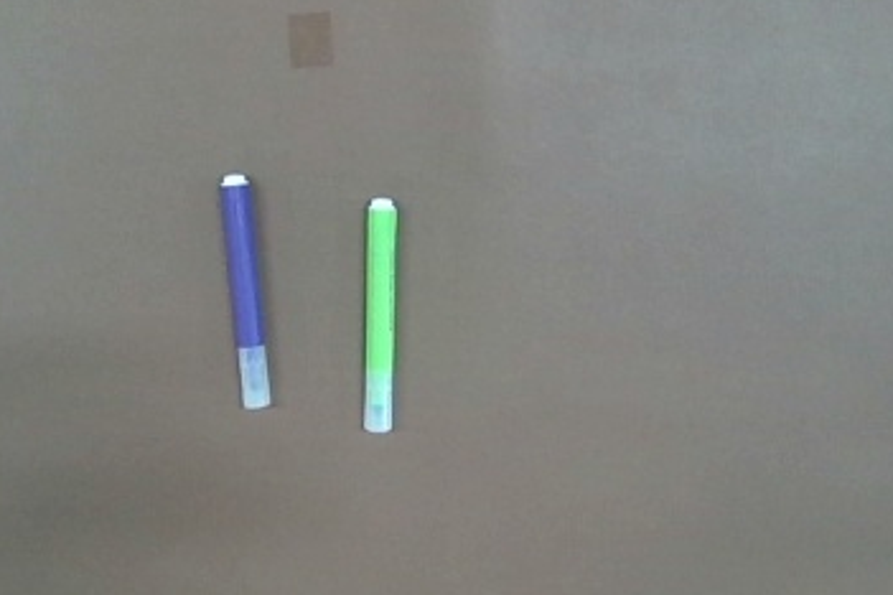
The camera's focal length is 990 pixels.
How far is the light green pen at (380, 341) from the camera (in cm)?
56.8
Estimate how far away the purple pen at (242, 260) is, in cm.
56.6
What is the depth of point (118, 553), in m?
0.58
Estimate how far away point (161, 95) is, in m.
0.56
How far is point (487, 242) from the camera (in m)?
0.56
